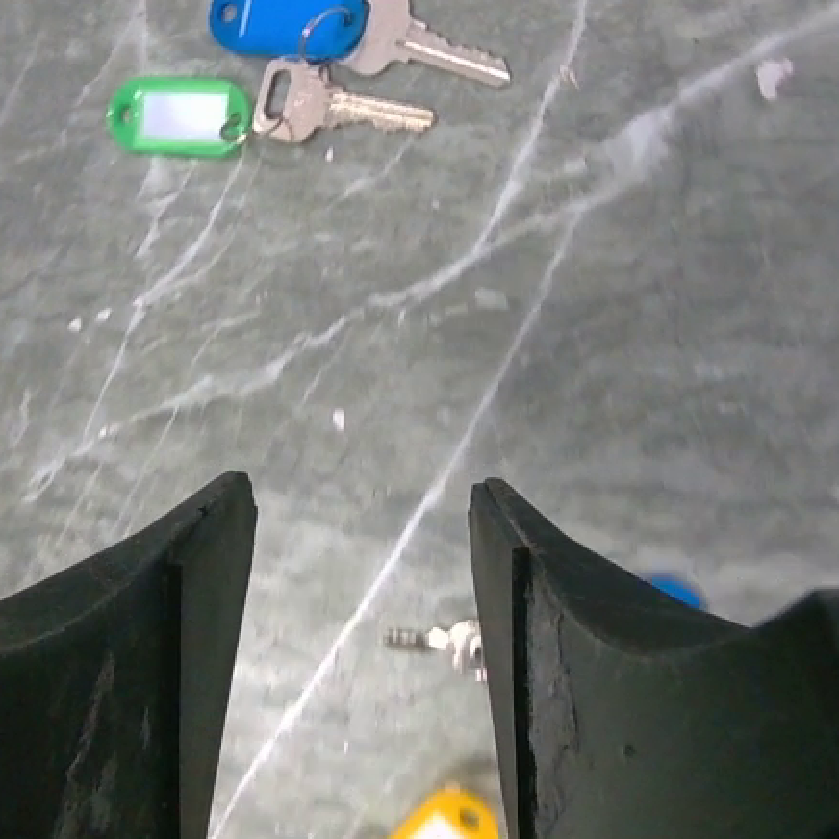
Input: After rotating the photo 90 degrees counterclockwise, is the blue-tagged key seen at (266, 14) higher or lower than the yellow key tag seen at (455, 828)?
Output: Lower.
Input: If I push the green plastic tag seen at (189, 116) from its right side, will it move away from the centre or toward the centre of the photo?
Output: Away from the centre.
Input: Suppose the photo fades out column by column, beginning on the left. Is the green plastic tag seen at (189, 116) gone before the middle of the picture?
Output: Yes.
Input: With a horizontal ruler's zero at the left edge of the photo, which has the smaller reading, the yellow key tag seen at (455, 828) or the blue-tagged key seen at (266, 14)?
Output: The blue-tagged key.
